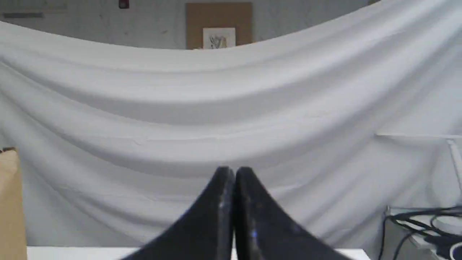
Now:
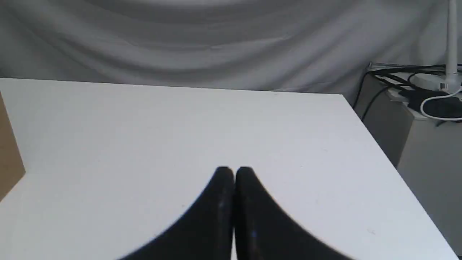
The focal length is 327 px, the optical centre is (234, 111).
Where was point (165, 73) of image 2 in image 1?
hidden
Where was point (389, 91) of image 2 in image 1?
[413, 237]
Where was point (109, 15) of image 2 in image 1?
[132, 174]
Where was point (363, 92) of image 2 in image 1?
[388, 239]
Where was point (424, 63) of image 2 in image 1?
[443, 205]
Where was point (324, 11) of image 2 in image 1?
[332, 159]
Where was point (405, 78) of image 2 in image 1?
[427, 222]
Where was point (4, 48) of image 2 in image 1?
[30, 211]
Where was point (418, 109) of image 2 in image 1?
[448, 257]
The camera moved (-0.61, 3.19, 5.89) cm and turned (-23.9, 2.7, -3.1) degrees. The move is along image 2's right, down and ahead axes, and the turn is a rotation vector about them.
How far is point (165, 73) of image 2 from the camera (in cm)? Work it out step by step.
Match in image 1: hidden, so can't triangulate
Depth by eye ≈ 132.4 cm
